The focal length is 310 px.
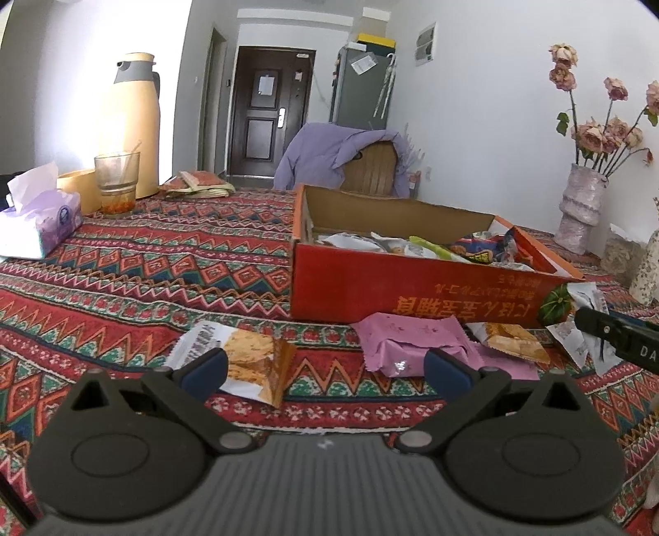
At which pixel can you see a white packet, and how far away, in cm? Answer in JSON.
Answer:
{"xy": [573, 338], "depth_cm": 23.4}

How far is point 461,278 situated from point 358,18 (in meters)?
4.26

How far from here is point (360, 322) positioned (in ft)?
0.80

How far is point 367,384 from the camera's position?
0.661 ft

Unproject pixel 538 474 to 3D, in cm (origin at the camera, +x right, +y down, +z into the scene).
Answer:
(4.0, 3.8, 3.9)

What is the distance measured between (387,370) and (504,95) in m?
1.48

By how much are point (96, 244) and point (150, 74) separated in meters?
0.39

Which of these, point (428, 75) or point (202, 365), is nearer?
point (202, 365)

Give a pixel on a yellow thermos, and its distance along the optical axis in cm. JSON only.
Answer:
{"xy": [134, 124], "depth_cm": 45.6}

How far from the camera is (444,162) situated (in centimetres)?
170.3

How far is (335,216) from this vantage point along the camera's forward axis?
0.45 metres

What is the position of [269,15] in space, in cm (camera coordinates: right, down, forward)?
(-80.1, -366.4, 313.8)

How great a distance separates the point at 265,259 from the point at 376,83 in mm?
3012

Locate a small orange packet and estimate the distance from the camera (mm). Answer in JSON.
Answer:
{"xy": [511, 338], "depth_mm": 208}

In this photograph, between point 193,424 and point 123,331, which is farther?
point 123,331

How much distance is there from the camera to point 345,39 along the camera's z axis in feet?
11.85

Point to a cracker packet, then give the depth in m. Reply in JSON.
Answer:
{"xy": [243, 355], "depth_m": 0.189}

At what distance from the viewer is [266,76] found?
3.87m

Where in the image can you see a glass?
(118,182)

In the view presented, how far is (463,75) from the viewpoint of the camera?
4.568ft

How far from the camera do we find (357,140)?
1.17 meters

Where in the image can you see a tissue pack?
(37, 223)

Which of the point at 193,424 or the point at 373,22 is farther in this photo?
the point at 373,22
